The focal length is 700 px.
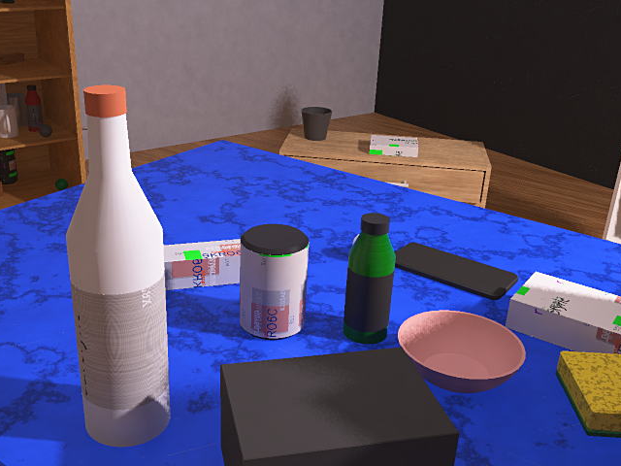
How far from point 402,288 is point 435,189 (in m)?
1.042

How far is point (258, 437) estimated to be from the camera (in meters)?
0.488

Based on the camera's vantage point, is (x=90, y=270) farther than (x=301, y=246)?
No

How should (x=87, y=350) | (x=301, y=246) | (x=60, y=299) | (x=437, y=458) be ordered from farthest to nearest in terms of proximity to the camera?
1. (x=60, y=299)
2. (x=301, y=246)
3. (x=87, y=350)
4. (x=437, y=458)

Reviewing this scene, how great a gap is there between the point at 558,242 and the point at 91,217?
29.27 inches

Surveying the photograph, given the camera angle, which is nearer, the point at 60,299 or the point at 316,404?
the point at 316,404

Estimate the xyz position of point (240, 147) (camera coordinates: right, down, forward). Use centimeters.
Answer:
(-14.2, -17.4, 140.0)

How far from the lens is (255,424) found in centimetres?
50.0

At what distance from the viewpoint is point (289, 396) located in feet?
1.744

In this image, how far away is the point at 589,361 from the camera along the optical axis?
703mm

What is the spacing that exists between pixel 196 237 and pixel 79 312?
1.470ft

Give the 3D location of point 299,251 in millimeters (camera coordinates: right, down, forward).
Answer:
(-12, 20, 724)

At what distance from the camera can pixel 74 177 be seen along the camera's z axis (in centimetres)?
238.0

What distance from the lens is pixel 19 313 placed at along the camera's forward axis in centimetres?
78.1

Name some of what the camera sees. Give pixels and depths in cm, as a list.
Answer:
- phone [455, 271]: 91.7 cm
- bottle [370, 282]: 73.1 cm
- box [333, 413]: 51.7 cm
- sponge [608, 396]: 65.2 cm

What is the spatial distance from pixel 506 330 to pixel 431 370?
0.117 meters

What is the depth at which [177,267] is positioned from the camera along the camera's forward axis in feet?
2.749

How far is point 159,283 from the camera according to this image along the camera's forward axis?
559 mm
